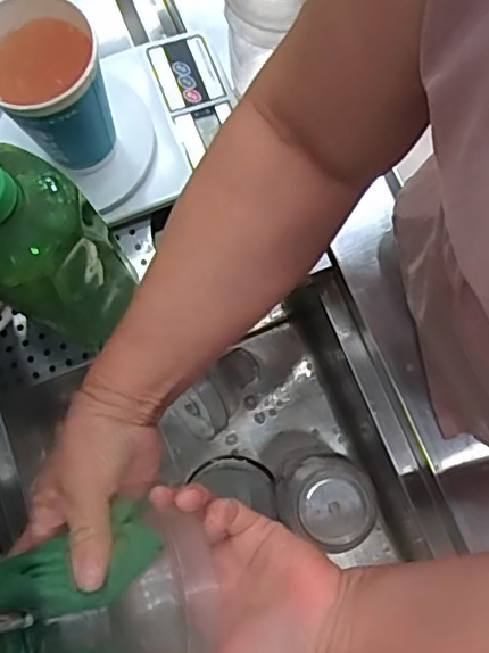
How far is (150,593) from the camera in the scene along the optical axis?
35.6cm

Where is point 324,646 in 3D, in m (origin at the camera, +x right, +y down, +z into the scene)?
(0.041, 0.166, 0.348)

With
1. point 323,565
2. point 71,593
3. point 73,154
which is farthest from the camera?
point 73,154

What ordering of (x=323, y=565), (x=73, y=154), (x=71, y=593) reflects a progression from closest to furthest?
(x=71, y=593) → (x=323, y=565) → (x=73, y=154)

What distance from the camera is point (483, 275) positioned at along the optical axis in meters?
0.26

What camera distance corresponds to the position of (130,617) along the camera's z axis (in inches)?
13.76

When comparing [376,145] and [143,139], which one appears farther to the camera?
[143,139]

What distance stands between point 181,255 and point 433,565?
215 millimetres

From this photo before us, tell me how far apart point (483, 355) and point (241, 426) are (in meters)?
0.36

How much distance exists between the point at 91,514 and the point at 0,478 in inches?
11.88

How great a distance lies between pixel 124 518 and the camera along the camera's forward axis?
1.182 ft

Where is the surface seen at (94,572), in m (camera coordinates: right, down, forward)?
(-0.077, 0.125, 0.337)

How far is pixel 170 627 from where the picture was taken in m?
0.35

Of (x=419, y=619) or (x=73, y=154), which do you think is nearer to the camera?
(x=419, y=619)

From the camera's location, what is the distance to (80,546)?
33.9 cm

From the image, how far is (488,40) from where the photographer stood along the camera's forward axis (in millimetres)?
218

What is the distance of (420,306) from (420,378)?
0.302 feet

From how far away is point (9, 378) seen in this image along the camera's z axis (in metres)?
0.55

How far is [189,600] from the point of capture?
1.175 ft

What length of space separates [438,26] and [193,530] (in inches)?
11.82

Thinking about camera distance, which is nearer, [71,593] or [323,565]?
[71,593]

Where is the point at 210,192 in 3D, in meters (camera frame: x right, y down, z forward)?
(-0.019, -0.075, 0.359)

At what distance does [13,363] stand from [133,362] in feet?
0.71
